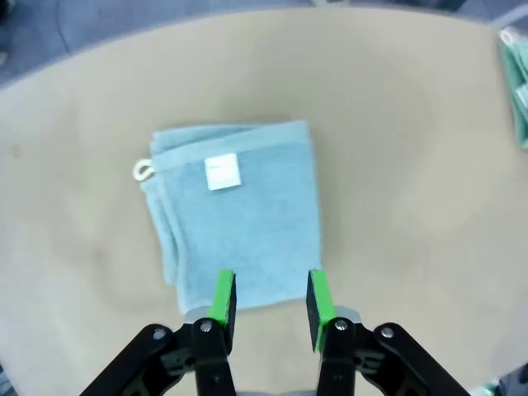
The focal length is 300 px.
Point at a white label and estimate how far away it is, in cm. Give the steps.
Location: (223, 172)
Edges: (205, 174), (238, 168)
Span in the image = √((238 - 205)² + (174 - 168)²) = 34 px
Real span ≈ 3.5 cm
Depth = focal length · real span / span in the image = 300 · 3.5 / 34 = 30.9 cm
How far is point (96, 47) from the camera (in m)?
0.289
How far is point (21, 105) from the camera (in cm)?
30.0
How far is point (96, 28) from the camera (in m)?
1.099
